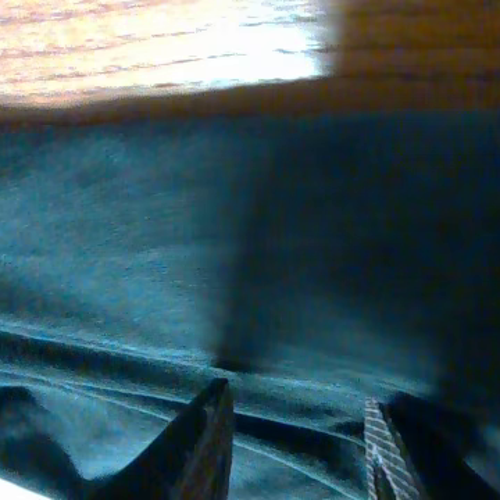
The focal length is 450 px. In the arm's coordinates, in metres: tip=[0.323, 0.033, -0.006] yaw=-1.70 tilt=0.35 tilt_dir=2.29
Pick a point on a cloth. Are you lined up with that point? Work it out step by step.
Cloth: pixel (477, 261)
Going straight down, the gripper lands at: (303, 403)
Gap right in the picture ≈ 0.025 m
Gap up in the picture ≈ 0.046 m
Picture right, in the arm's axes = (cos(yaw), sin(yaw)) = (cos(-1.70), sin(-1.70)) = (-0.129, -0.992)
Picture up, in the arm's axes = (-sin(yaw), cos(yaw)) = (0.992, -0.129)
Move = gap right × picture right + gap up × picture up = 0.025 × (-0.129, -0.992) + 0.046 × (0.992, -0.129) = (0.042, -0.031) m
Target = tip + move = (0.323, 0.033) + (0.042, -0.031) = (0.365, 0.002) m
Length of the move = √(0.042² + (-0.031)²) = 0.052 m
Lined up (within 0.02 m)? 0.052 ≥ 0.02, so no
